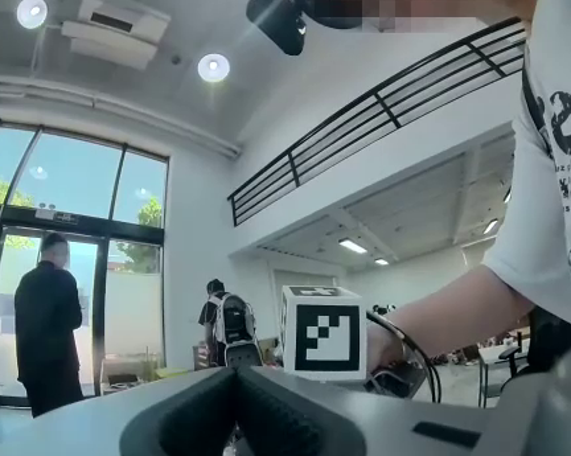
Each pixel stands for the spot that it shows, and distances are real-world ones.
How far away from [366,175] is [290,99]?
3.253 m

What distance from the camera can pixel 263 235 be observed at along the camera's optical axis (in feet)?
13.750

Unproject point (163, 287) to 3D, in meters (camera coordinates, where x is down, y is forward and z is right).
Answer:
(1.116, 3.285, -2.375)

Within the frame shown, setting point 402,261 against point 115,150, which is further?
point 402,261

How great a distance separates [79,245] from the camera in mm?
2435

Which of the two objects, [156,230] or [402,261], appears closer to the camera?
[156,230]

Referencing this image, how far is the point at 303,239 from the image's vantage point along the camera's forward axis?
5415 mm

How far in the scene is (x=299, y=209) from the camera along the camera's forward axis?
3.765 metres

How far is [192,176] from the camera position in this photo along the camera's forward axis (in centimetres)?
483.0

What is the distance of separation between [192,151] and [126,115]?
1.965 m

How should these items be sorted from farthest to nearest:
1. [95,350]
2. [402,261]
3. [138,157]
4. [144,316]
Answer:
[402,261] → [138,157] → [144,316] → [95,350]

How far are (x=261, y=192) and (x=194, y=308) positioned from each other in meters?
2.999

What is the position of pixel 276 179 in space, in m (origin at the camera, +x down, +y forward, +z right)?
(-1.087, 4.513, -0.171)

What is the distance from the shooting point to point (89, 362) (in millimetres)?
1761

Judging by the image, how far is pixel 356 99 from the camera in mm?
3524

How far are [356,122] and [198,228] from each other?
392.0cm

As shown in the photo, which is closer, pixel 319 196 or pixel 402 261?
pixel 319 196

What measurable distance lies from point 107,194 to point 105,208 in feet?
1.121

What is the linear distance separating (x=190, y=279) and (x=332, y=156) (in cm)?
371.4

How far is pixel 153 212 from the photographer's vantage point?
395.9cm

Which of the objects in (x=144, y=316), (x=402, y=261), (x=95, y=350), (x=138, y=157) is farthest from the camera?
(x=402, y=261)

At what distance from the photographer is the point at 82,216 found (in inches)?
102.24

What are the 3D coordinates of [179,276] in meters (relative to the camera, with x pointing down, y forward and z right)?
(0.957, 3.582, -2.154)
